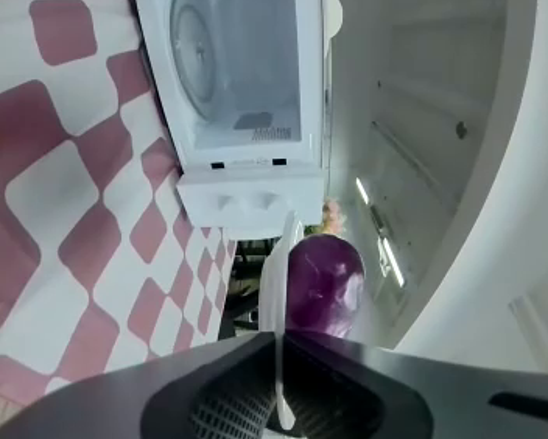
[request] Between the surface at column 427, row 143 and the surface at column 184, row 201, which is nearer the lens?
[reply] surface at column 184, row 201
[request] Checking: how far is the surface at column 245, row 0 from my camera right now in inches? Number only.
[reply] 15
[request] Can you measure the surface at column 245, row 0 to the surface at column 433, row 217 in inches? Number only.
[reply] 152
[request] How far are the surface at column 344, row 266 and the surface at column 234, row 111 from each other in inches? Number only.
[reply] 19
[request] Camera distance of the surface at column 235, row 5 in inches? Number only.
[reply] 16
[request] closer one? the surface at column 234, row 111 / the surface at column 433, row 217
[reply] surface at column 234, row 111
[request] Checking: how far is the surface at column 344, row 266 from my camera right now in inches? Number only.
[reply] 4
